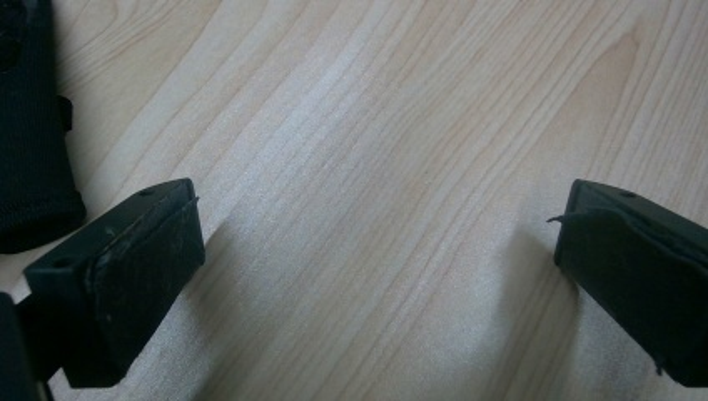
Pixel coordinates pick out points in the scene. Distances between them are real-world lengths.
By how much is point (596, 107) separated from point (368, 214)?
0.082 metres

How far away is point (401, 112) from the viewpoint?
113 mm

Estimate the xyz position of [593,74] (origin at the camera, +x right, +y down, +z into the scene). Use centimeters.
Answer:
(7.9, -4.2, 11.9)

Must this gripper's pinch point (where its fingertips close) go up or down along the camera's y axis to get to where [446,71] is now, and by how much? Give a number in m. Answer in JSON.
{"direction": "up", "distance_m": 0.045}

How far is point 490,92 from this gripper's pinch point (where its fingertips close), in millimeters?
50

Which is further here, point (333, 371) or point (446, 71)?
point (446, 71)

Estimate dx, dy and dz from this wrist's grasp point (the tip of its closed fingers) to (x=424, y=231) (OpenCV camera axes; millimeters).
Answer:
(9, 6, -14)

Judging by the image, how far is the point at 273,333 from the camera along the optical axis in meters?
0.088

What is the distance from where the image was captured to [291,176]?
0.341ft

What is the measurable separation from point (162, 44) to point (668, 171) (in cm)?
16.5

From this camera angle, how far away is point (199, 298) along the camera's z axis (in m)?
0.091

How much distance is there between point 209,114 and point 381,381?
9.0 cm

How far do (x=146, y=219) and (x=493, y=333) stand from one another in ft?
0.265

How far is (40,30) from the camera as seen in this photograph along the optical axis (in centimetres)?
11.2

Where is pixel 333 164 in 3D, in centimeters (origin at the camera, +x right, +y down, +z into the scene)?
(-0.6, -1.1, 10.6)

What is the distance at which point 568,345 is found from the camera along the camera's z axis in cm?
8.7

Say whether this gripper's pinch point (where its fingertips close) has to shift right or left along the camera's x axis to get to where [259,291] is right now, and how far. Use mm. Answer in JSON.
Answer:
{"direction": "left", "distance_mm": 34}

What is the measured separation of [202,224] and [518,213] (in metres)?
0.087

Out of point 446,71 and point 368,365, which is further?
point 446,71

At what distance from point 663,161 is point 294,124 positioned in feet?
0.364

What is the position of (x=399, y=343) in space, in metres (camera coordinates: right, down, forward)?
(0.011, 0.034, 0.087)

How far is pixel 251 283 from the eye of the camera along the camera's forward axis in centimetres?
9.2

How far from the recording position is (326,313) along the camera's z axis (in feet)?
0.295

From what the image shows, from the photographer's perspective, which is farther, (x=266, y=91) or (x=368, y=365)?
(x=266, y=91)

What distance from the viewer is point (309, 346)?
0.087 metres
